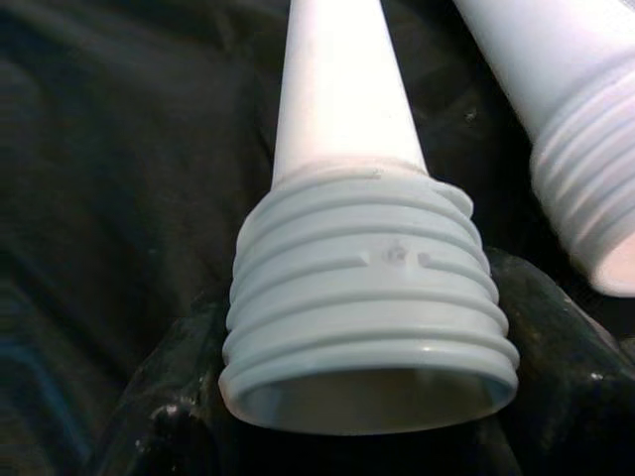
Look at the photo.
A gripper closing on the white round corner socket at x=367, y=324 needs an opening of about 4 centimetres.
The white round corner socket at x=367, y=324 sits 5 centimetres from the camera.
